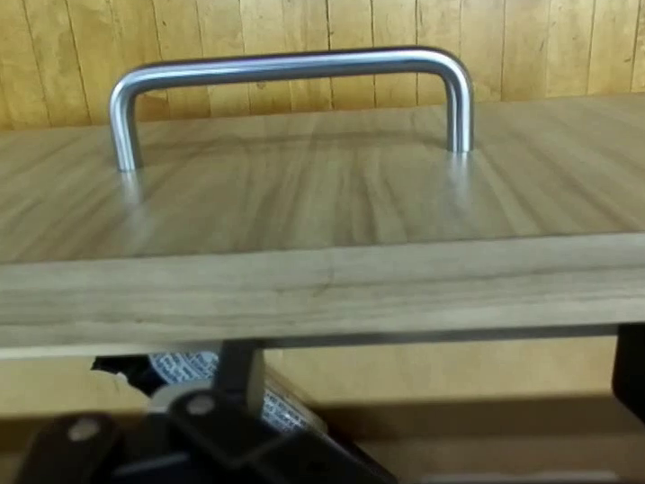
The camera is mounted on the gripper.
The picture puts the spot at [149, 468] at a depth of 11.0 centimetres.
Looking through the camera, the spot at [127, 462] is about 10.7 centimetres away.
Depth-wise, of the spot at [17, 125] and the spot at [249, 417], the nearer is the spot at [249, 417].
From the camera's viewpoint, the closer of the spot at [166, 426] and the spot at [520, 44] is the spot at [166, 426].
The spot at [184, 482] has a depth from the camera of 11.4 centimetres.
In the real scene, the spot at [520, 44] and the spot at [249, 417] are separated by 88.9 centimetres, point to point.
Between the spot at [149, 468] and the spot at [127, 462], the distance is 0.5 centimetres.
